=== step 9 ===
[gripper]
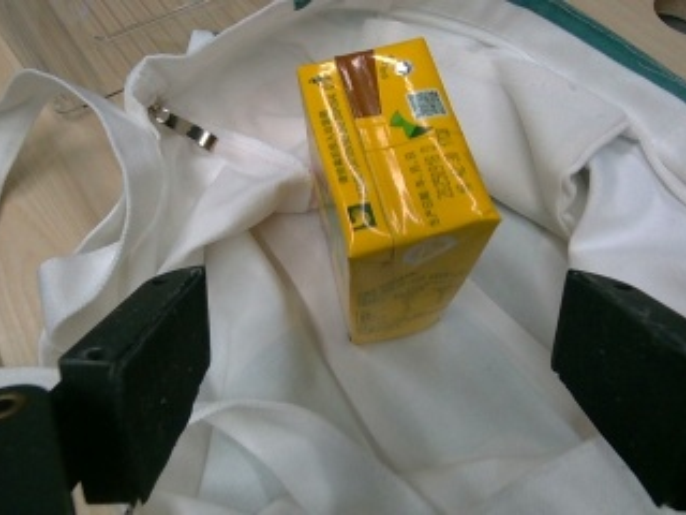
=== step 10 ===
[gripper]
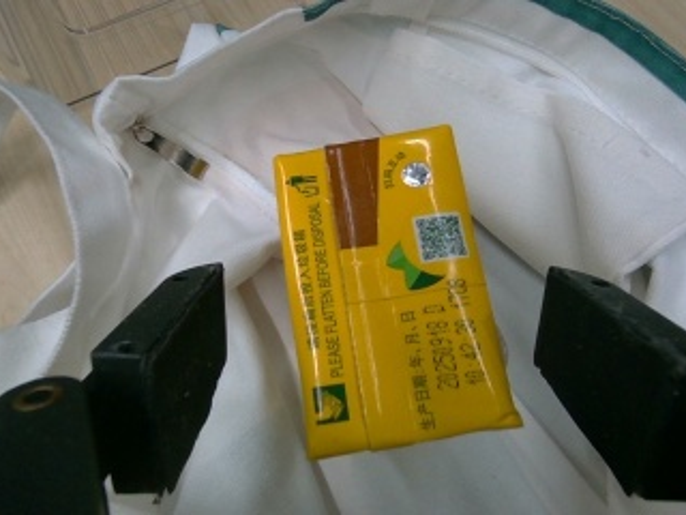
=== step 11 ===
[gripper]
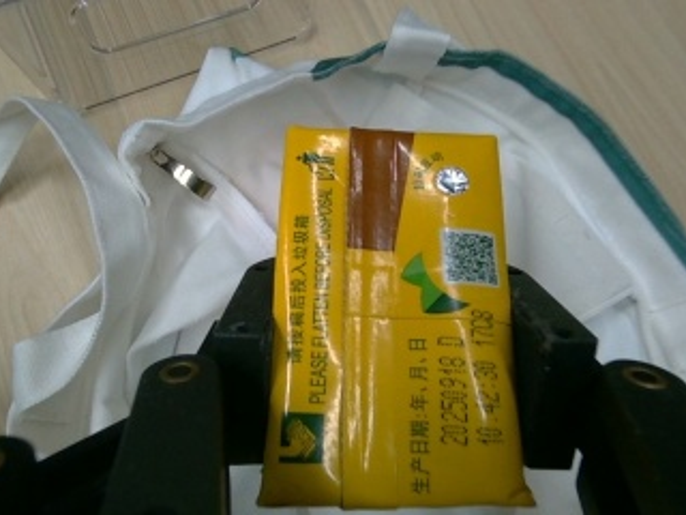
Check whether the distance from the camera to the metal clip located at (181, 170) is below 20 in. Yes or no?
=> Yes.
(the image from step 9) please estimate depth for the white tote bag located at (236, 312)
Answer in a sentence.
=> From where the picture was taken, the white tote bag located at (236, 312) is about 7.9 in away.
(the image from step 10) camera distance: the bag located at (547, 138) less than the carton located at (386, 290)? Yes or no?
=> No.
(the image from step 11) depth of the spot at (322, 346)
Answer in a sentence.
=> The spot at (322, 346) sits 3.0 in from the camera.
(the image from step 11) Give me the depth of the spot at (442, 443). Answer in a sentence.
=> The distance between the lens and the spot at (442, 443) is 2.8 in.
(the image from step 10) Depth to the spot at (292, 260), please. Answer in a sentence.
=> The range from the camera to the spot at (292, 260) is 3.7 in.
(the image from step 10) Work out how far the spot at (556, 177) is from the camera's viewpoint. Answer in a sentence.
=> Along the camera's viewing axis, the spot at (556, 177) is 7.2 in out.
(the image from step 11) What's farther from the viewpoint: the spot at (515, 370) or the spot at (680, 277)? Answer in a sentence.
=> Checking the spot at (515, 370) against the spot at (680, 277), the farther from the camera turns out to be the spot at (680, 277).
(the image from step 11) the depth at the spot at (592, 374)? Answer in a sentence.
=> The spot at (592, 374) appears at a camera distance of 2.7 in.
